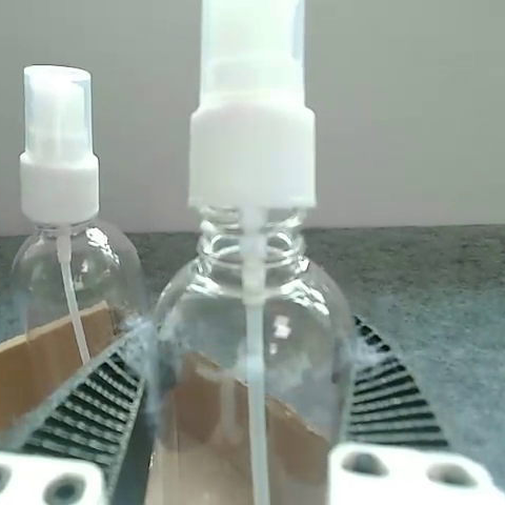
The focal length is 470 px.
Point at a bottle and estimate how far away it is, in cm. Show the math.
Pixel: (75, 267)
Endpoints: (24, 70), (94, 348)
Span in pixels = sqrt((94 - 24)**2 + (348 - 70)**2) = 287 px
Real span ~ 8.6 cm
Depth = focal length * real span / span in pixels = 470 * 8.6 / 287 = 14.1 cm
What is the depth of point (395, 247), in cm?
33.9
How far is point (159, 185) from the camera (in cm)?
38.8
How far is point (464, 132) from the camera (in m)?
0.343
